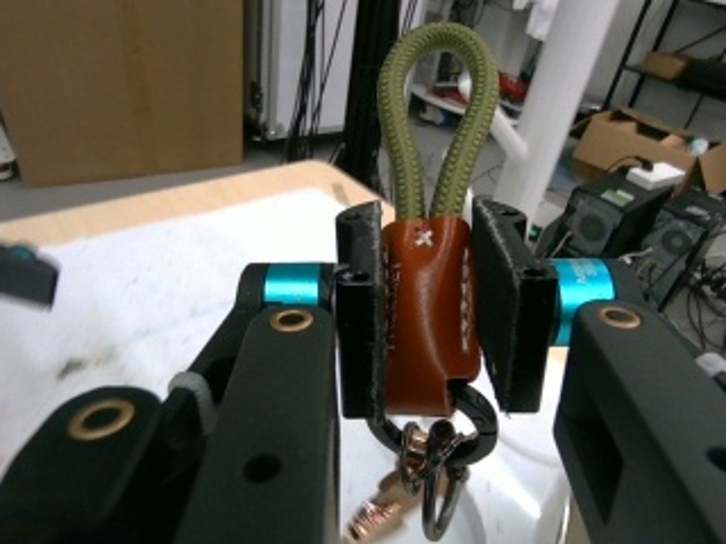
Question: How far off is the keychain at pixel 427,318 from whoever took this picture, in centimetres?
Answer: 10.1 cm

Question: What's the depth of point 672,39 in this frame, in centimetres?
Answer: 268.8 cm

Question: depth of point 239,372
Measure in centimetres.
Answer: 6.2 cm

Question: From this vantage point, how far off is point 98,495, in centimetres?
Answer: 4.7 cm

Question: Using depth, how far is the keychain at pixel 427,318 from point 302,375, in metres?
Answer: 0.045 m

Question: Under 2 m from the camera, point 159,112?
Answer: Yes

